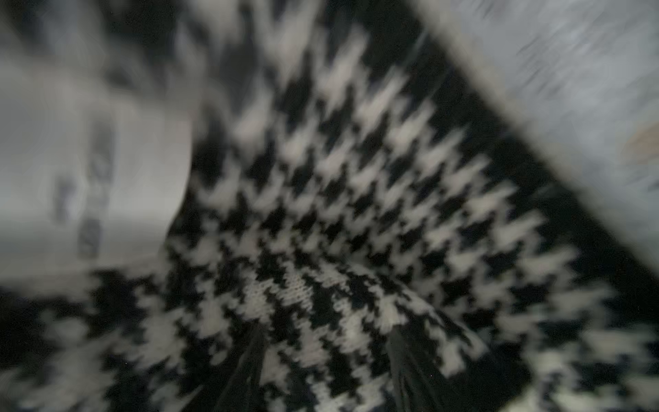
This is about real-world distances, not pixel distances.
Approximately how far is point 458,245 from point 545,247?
0.126 feet

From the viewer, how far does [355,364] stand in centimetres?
10.5

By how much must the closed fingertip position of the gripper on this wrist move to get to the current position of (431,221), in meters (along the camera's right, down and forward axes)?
(0.063, -0.042, 0.044)

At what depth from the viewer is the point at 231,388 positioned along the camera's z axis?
65mm

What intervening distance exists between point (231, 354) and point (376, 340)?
0.067 m

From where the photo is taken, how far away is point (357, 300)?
4.78 inches

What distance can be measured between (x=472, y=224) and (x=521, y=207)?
0.023 m

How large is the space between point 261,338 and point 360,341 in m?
0.047

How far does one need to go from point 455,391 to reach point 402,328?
0.028 metres

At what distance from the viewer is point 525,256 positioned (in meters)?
0.120

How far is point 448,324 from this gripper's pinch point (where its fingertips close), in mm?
74

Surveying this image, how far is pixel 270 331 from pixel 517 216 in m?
0.135

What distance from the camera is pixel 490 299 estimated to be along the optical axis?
0.128 metres

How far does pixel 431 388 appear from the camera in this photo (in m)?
0.063

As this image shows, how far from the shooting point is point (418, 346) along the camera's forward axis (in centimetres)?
7.9

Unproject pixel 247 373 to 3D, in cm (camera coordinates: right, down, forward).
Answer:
(-2.6, 5.2, 7.7)

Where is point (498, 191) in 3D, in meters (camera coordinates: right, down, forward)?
(0.091, -0.007, 0.122)

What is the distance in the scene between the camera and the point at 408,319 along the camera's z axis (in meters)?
0.123

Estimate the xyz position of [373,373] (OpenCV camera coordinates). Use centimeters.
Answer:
(2.2, 7.1, 10.4)

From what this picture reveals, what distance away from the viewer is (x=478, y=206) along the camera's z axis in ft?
0.420
